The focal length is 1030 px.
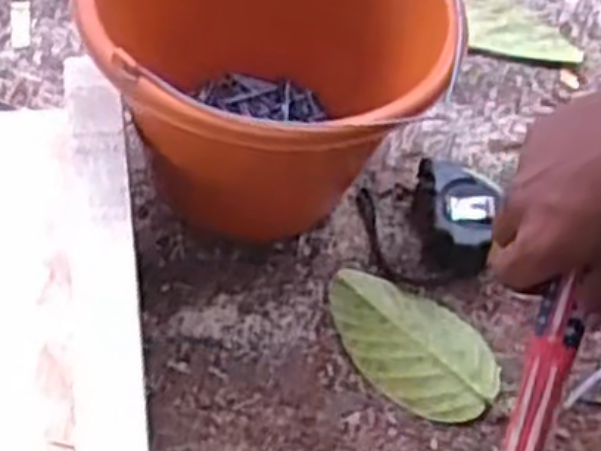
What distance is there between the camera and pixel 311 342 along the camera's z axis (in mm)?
715

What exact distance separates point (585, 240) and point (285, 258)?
306 millimetres

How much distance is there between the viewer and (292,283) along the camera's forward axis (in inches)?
29.21

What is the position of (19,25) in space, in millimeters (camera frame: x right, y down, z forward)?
(-243, -173, 883)

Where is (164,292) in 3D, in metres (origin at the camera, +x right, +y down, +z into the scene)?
(-0.095, 0.047, 0.721)

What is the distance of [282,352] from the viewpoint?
710mm

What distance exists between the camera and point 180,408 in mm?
678

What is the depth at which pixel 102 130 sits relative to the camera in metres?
0.68

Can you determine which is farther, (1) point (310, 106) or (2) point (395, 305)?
(1) point (310, 106)

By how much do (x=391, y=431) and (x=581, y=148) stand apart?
0.27m

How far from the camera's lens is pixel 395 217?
790 millimetres

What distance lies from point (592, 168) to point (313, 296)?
0.30 meters

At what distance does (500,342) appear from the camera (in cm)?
72.4

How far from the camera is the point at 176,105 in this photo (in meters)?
0.60

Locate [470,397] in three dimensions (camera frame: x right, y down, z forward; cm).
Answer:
(11.3, 11.3, 69.0)

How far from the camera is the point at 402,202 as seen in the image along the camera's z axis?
797 mm

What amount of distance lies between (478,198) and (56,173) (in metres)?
0.30

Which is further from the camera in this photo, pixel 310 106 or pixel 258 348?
pixel 310 106

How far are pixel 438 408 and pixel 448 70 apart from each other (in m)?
0.22

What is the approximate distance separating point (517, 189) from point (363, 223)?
0.28 meters
